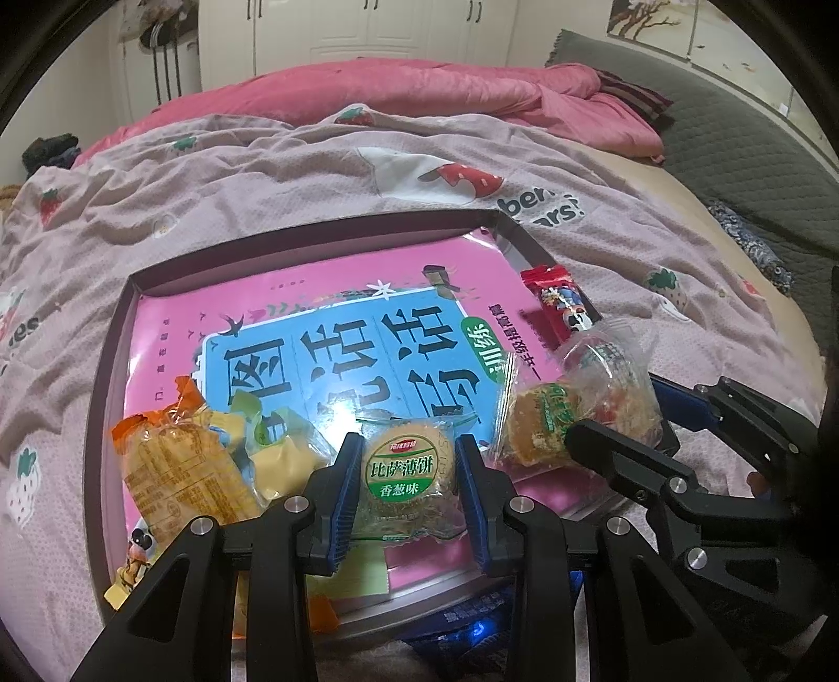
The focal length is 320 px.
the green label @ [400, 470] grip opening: 3cm
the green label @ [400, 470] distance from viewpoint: 10cm
